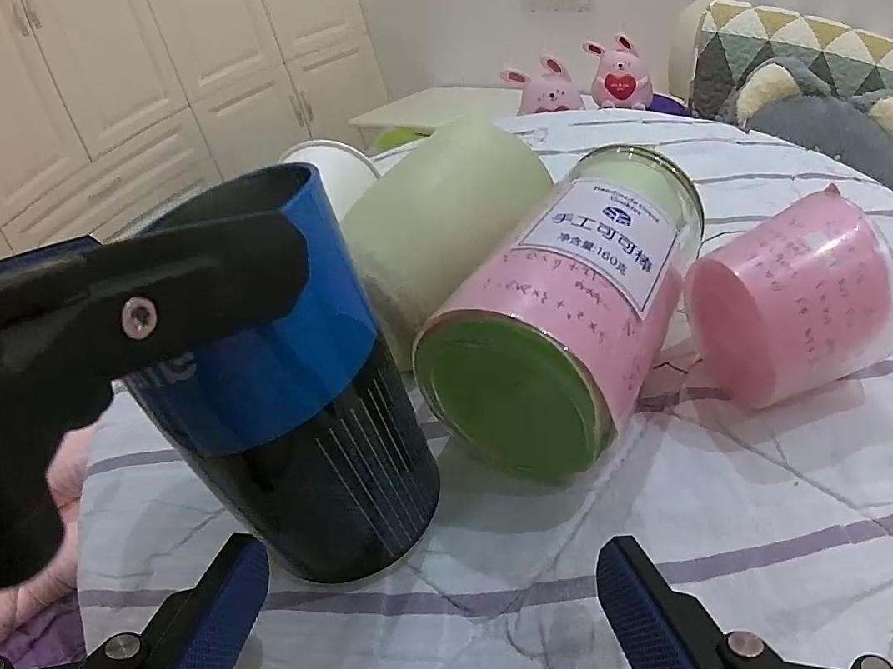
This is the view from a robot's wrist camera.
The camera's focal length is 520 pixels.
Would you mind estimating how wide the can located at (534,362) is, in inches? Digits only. 2.3
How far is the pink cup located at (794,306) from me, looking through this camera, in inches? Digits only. 5.0
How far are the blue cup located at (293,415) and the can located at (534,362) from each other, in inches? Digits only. 2.4
